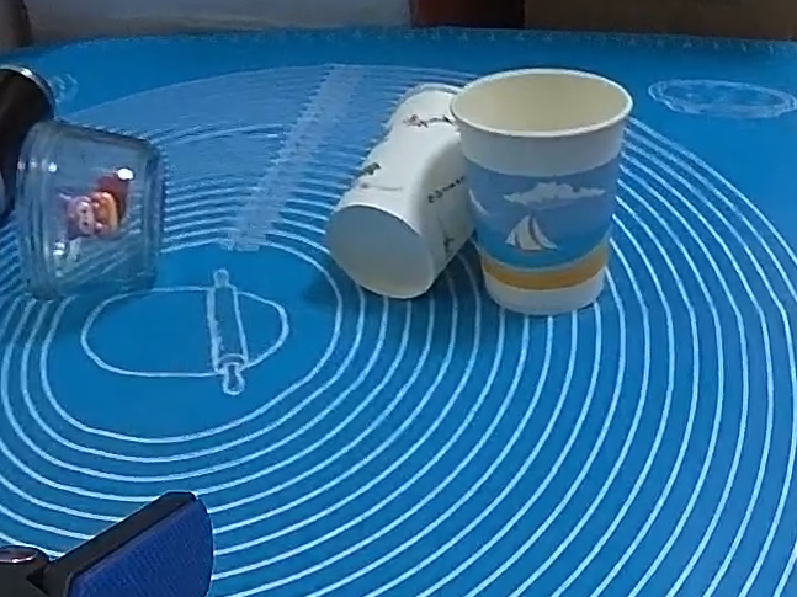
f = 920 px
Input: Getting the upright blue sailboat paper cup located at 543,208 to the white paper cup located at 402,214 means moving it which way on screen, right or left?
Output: Left
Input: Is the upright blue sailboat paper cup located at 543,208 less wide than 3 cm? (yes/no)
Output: No
